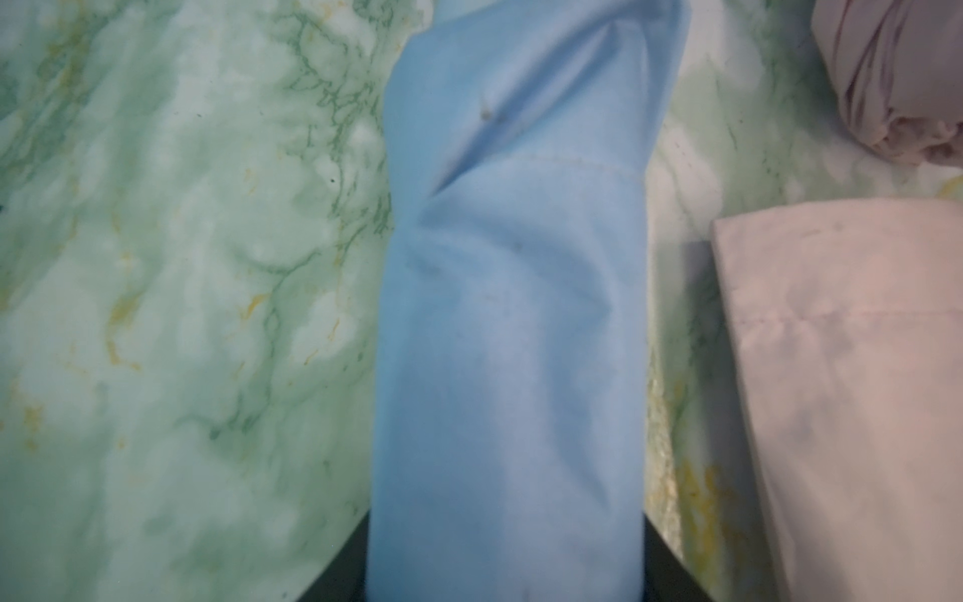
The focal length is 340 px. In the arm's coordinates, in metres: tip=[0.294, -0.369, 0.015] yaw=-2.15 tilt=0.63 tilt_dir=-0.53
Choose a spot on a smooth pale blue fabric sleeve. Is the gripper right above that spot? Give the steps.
Smooth pale blue fabric sleeve: pixel (526, 95)
Going straight down, the gripper lands at: (497, 471)
Gap right in the picture ≈ 0.008 m
Gap up in the picture ≈ 0.084 m
Picture right, in the arm's axes = (cos(yaw), sin(yaw)) = (cos(-2.15), sin(-2.15)) = (-0.547, -0.837)
Picture up, in the arm's axes = (-sin(yaw), cos(yaw)) = (0.837, -0.547)
Move = gap right × picture right + gap up × picture up = 0.008 × (-0.547, -0.837) + 0.084 × (0.837, -0.547) = (0.066, -0.053) m
New position = tip + move = (0.294, -0.369) + (0.066, -0.053) = (0.360, -0.422) m
Length of the move = √(0.066² + (-0.053)²) = 0.085 m
Lined up (within 0.02 m)? 0.085 ≥ 0.02, so no
